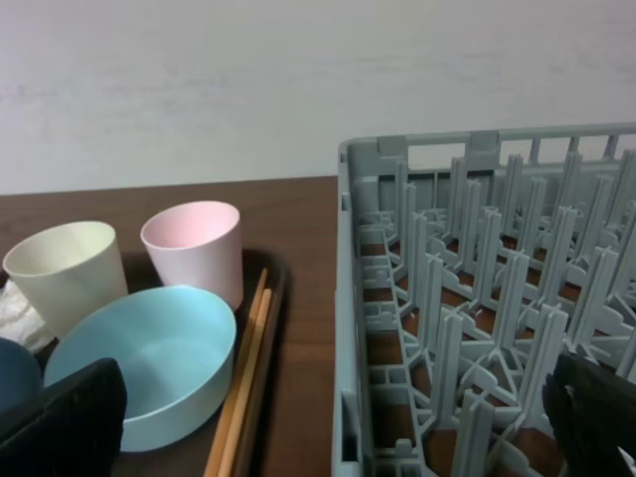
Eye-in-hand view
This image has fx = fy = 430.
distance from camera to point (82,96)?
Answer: The camera's distance to point (82,96) comes out to 0.588 metres.
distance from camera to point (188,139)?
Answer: The camera's distance to point (188,139) comes out to 0.611 metres.
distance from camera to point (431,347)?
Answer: The camera's distance to point (431,347) comes out to 0.305 metres.
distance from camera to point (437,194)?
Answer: The camera's distance to point (437,194) comes out to 0.460 metres.
